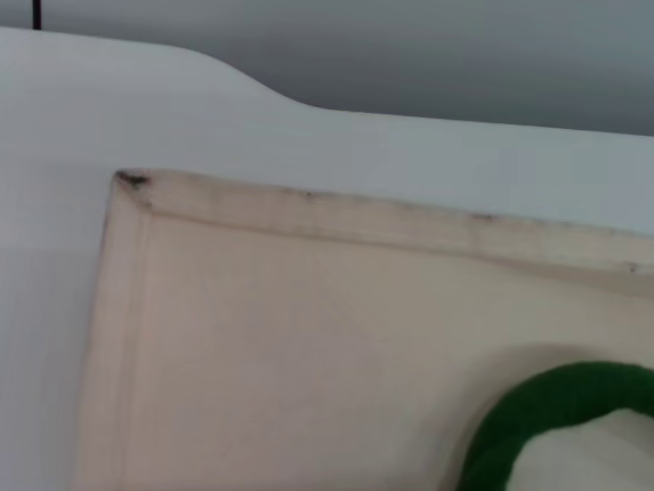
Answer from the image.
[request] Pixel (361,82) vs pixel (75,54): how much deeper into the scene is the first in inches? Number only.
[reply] 2.0
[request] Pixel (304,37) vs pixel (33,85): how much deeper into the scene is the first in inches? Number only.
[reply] 1.4
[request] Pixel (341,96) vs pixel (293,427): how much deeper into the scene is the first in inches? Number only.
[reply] 3.0
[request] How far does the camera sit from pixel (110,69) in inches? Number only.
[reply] 9.0
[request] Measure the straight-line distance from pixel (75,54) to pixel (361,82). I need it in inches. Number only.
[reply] 4.3
